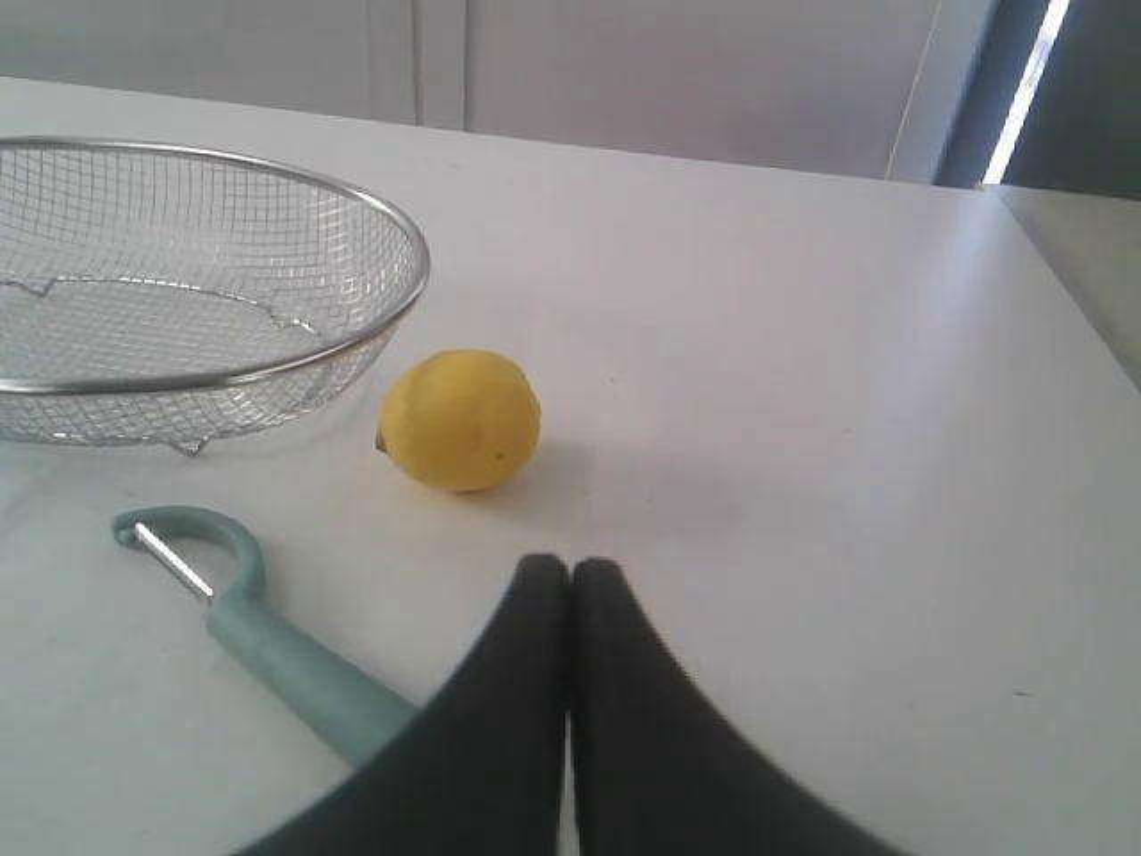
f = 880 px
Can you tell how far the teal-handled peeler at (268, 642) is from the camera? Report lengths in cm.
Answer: 28.9 centimeters
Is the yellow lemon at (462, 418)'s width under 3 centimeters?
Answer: no
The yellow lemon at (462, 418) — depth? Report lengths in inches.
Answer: 13.4 inches
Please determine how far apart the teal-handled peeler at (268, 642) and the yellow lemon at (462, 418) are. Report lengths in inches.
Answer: 4.1 inches
